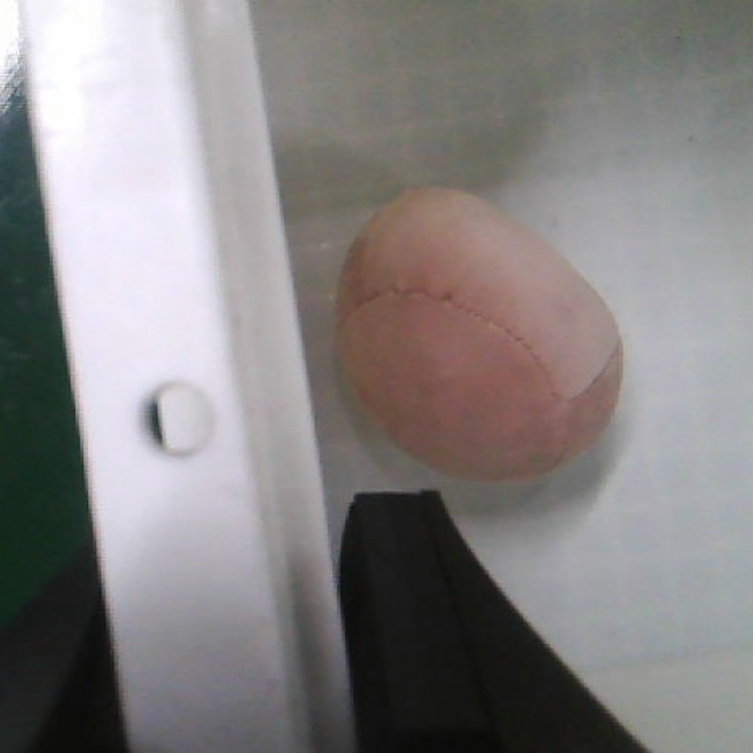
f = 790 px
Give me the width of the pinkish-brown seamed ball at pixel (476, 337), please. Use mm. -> 87 mm
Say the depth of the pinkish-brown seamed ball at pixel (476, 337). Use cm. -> 20.6 cm
